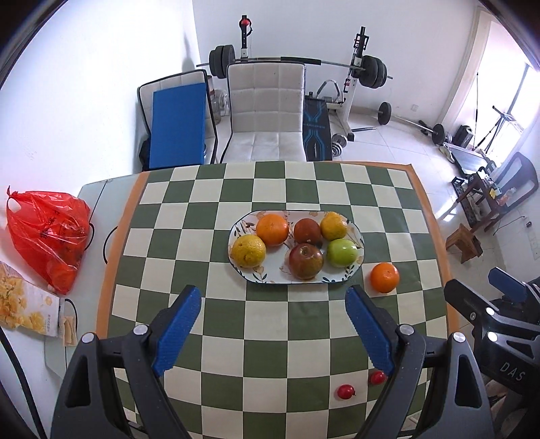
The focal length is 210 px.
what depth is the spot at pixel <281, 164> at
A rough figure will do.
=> about 54 cm
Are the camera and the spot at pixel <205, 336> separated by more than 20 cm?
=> yes
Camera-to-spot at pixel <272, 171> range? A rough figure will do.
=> about 52 cm
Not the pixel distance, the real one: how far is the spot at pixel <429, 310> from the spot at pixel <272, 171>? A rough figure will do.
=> about 52 cm
